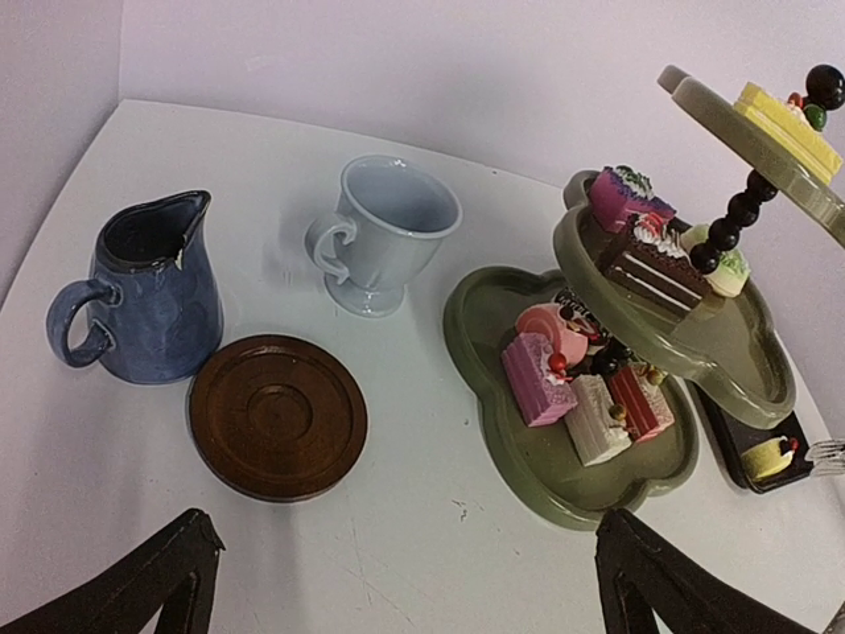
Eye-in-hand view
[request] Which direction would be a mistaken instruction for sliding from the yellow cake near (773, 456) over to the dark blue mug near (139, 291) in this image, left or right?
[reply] Right
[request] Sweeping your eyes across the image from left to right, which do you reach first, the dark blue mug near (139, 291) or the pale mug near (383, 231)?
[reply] The dark blue mug
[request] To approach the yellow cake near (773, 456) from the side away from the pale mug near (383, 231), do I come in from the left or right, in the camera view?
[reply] Right
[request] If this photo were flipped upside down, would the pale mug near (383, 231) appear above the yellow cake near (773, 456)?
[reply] No
